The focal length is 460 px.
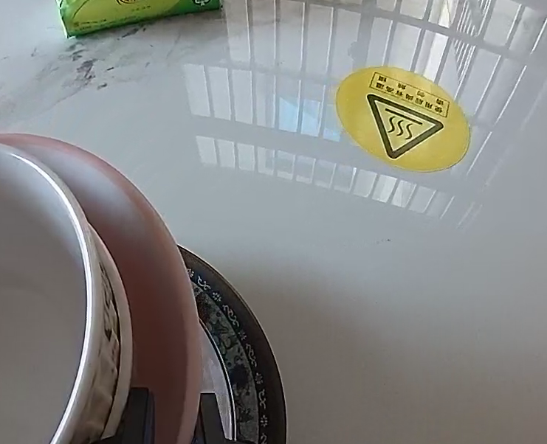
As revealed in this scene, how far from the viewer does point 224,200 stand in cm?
26.5

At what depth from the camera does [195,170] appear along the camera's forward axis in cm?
27.5

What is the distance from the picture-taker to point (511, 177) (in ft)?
0.943

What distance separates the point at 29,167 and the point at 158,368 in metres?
0.065

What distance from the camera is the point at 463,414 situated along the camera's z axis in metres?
0.208

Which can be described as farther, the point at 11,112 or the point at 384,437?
the point at 11,112

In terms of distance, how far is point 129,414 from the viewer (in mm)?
93

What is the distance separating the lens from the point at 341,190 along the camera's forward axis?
0.272 metres

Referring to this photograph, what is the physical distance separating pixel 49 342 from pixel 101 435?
51mm

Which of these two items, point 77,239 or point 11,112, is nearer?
point 77,239

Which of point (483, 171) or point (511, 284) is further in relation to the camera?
point (483, 171)

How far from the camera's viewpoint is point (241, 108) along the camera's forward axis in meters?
0.303

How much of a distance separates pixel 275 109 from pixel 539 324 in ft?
0.711

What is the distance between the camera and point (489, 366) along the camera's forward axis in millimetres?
222

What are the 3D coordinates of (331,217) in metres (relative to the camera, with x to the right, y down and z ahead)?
(0.033, -0.003, 0.262)

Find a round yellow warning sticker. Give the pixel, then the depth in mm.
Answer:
(402, 120), 305 mm

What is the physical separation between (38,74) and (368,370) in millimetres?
329

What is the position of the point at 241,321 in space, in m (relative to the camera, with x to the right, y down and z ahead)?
(-0.014, 0.044, 0.199)

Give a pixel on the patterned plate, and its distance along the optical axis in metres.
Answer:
(242,349), 0.195 metres
